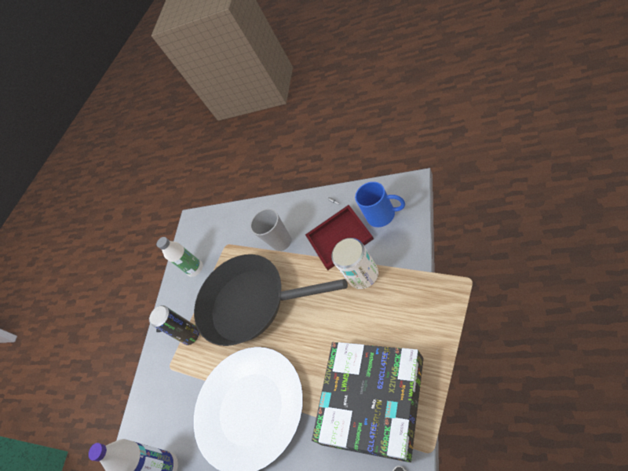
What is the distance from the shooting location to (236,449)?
1.042 meters

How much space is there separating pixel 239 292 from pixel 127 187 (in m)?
1.794

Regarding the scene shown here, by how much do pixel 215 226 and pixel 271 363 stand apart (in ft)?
1.568

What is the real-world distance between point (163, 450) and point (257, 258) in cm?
47.6

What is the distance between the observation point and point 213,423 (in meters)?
1.092

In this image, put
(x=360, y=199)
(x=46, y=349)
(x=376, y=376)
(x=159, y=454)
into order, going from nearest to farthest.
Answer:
(x=376, y=376), (x=159, y=454), (x=360, y=199), (x=46, y=349)

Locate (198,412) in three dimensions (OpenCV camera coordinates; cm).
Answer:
(-25.5, 39.3, 110.9)

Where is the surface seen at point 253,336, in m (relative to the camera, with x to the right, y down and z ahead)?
(-0.137, 0.227, 1.124)

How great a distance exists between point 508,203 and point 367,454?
3.849 ft

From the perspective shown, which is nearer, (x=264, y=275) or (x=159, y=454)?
(x=159, y=454)

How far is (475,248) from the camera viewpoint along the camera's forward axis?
1.761 meters

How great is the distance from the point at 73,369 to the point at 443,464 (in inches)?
64.79

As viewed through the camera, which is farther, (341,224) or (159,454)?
(341,224)

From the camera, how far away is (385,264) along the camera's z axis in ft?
3.730

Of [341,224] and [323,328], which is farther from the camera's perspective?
[341,224]

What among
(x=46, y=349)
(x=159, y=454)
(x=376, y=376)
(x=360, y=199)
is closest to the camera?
(x=376, y=376)

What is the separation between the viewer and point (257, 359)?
112.6cm

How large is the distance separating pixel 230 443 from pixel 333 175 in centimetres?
137.8

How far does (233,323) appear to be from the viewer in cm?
121.6

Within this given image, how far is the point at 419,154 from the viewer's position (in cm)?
207.9

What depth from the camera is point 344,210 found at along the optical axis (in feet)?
4.095

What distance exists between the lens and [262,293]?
122.8 centimetres

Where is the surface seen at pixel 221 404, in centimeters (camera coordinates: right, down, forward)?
(-20.5, 37.7, 111.3)
